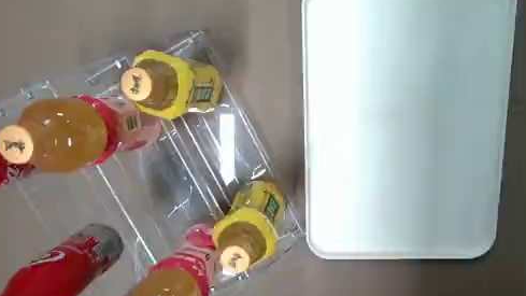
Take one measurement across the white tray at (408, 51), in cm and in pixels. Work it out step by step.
True size ≈ 26.5 cm
Edge pixels: (306, 114), (506, 114)
Apparent size = 506 - 306 = 200 px
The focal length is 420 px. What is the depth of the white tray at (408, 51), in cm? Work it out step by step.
Depth = focal length * true size / apparent size = 420 * 26.5 / 200 = 55.6 cm
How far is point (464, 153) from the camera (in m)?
0.566
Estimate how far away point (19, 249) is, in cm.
65.4
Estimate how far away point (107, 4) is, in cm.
55.4
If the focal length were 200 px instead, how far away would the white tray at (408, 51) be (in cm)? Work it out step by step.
Depth = focal length * true size / apparent size = 200 * 26.5 / 200 = 26.5 cm
